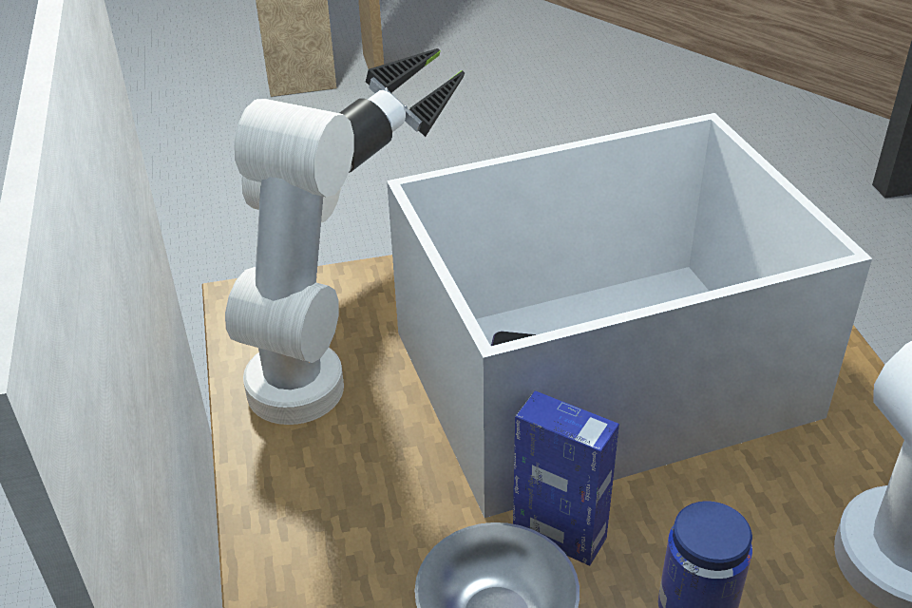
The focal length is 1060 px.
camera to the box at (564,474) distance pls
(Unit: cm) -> 96.0
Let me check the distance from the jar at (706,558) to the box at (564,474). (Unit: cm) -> 14.5
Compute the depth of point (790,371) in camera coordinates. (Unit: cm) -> 109.1
